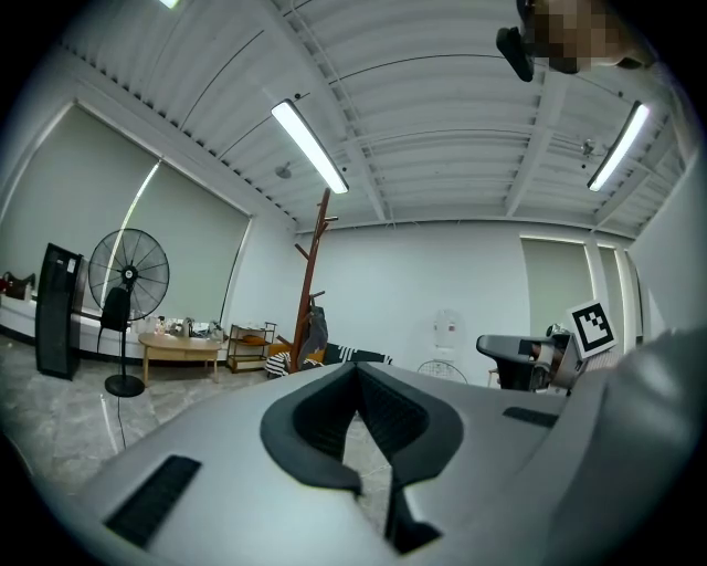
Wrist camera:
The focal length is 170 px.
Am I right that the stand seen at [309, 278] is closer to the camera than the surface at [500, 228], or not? Yes.
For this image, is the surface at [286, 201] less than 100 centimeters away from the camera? No.
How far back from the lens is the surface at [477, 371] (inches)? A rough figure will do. It's roughly 64 inches from the lens.
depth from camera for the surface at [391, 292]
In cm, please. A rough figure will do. The surface at [391, 292] sits about 238 centimeters away.
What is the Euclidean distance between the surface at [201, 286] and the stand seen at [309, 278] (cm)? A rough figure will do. Just about 236 centimeters.
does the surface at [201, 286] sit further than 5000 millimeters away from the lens No.
